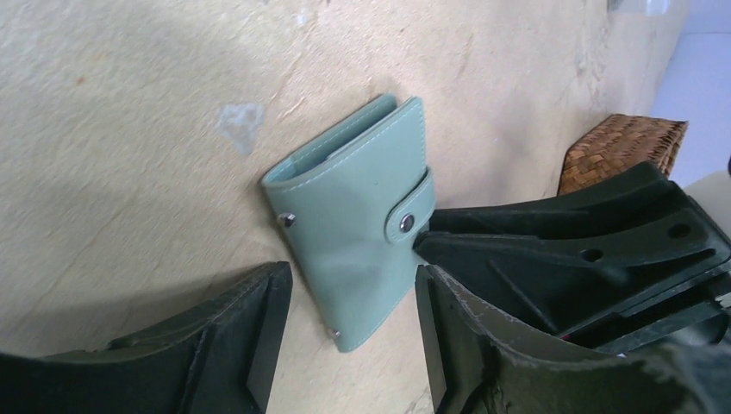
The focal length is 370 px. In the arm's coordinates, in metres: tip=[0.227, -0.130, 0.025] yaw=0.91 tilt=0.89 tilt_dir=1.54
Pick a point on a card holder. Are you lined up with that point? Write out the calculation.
Card holder: pixel (348, 189)
Going straight down, the gripper lands at: (334, 260)
Error right in the picture ~ 0.004 m
Error up in the picture ~ 0.031 m
Picture right, in the arm's axes = (cos(yaw), sin(yaw)) = (cos(0.91), sin(0.91)) = (0.614, 0.790)
Picture up, in the arm's axes = (-sin(yaw), cos(yaw)) = (-0.790, 0.614)
Move = error right * picture right + error up * picture up = 0.004 * (0.614, 0.790) + 0.031 * (-0.790, 0.614) = (-0.022, 0.022) m
Target = tip + move = (0.227, -0.130) + (-0.022, 0.022) = (0.205, -0.108) m
Distance to move = sqrt((-0.022)**2 + 0.022**2) = 0.031 m
Lined up (within 0.02 m)? 0.031 >= 0.02, so no
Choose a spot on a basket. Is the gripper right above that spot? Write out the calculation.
Basket: pixel (630, 140)
Going straight down, the gripper lands at: (334, 260)
Error right in the picture ~ 0.391 m
Error up in the picture ~ 0.007 m
Picture right, in the arm's axes = (cos(yaw), sin(yaw)) = (cos(0.91), sin(0.91)) = (0.614, 0.790)
Picture up, in the arm's axes = (-sin(yaw), cos(yaw)) = (-0.790, 0.614)
Move = error right * picture right + error up * picture up = 0.391 * (0.614, 0.790) + 0.007 * (-0.790, 0.614) = (0.235, 0.313) m
Target = tip + move = (0.227, -0.130) + (0.235, 0.313) = (0.462, 0.183) m
Distance to move = sqrt(0.235**2 + 0.313**2) = 0.391 m
Lined up (within 0.02 m)? 0.391 >= 0.02, so no
